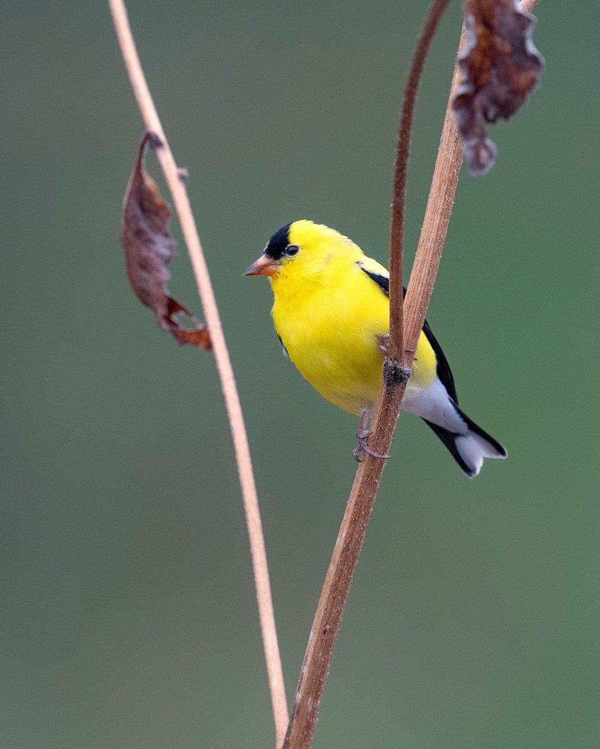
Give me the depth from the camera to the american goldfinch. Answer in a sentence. That's 411mm.
